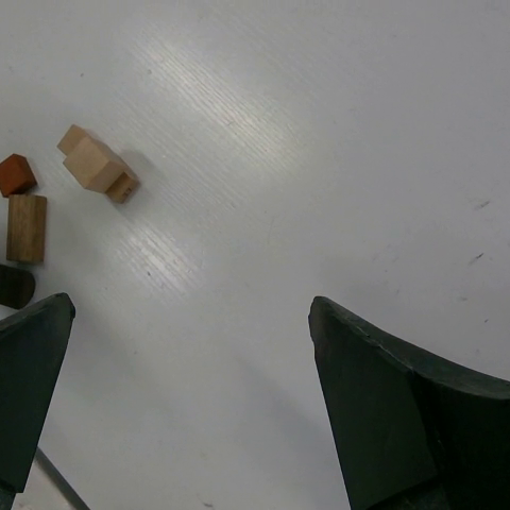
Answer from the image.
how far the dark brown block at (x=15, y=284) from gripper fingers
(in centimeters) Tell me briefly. Roughly 27.0 centimeters.
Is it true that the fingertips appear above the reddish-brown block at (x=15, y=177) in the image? No.
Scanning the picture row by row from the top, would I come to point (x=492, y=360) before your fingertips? No.
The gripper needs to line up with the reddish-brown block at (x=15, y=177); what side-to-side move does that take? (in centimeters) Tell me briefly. Should be 16.3 centimeters left.
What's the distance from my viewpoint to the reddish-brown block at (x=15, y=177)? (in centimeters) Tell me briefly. Depth: 36.7 centimeters.
